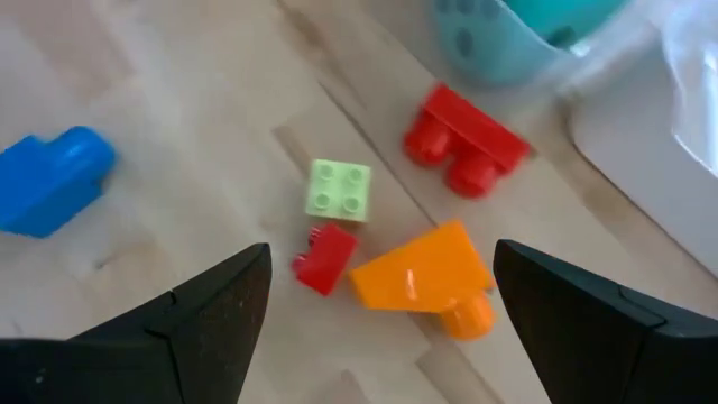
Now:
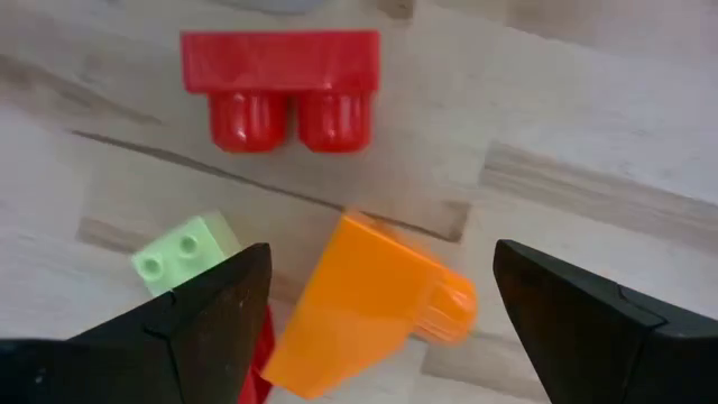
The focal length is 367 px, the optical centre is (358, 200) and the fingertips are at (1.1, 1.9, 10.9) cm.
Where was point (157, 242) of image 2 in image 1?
[335, 162]
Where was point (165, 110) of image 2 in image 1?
[377, 107]
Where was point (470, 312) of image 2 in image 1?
[484, 328]
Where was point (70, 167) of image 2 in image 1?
[300, 96]
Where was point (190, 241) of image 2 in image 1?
[357, 173]
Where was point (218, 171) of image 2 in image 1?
[380, 156]
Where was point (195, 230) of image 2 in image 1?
[363, 170]
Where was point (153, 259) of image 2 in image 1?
[331, 167]
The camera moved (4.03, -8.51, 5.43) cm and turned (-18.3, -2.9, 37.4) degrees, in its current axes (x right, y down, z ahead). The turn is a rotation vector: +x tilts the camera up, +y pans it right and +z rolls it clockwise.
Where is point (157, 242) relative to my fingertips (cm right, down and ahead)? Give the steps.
Same point in image 1: (335, 162)
Lens distortion: small
Corrected for the turn = (335, 162) rotated by (18.3, 2.9, -37.4) degrees = (293, 63)
Disparity in y = 63 - 242 = -179 px
Pixels from centre = 63 - 200 = -137 px
Depth = (focal length × move down - pixels from centre × move ahead) / disparity = (367 × (-8.51) - (-137) × 5.43) / (-179) = (-3123.17 - (-743.91)) / (-179) = -2379.26 / (-179) = 13.3 cm
Right of the camera = (x - centre x) × depth / focal length = (157 - 358) × 13.3 / 367 = -7.3 cm
Down from the camera = (y - centre y) × depth / focal length = (242 - 200) × 13.3 / 367 = 1.5 cm
Offset = (right, down, depth) - fingertips = (-7.3, 1.5, 13.3) - (1.1, 1.9, 10.9) = (-8.4, -0.4, 2.4) cm
Would the fingertips close on that exact spot? no
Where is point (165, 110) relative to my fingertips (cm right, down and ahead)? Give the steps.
Same point in image 1: (377, 107)
Lens distortion: small
Corrected for the turn = (377, 107) rotated by (18.3, 2.9, -37.4) degrees = (288, -22)
Disparity in y = -22 - 110 = -132 px
Pixels from centre = -22 - 200 = -222 px
Depth = (focal length × move down - pixels from centre × move ahead) / disparity = (367 × (-8.51) - (-222) × 5.43) / (-132) = (-3123.17 - (-1205.46)) / (-132) = -1917.71 / (-132) = 14.5 cm
Right of the camera = (x - centre x) × depth / focal length = (165 - 358) × 14.5 / 367 = -7.6 cm
Down from the camera = (y - centre y) × depth / focal length = (110 - 200) × 14.5 / 367 = -3.6 cm
Offset = (right, down, depth) - fingertips = (-7.6, -3.6, 14.5) - (1.1, 1.9, 10.9) = (-8.7, -5.5, 3.6) cm
Would the fingertips close on that exact spot? no
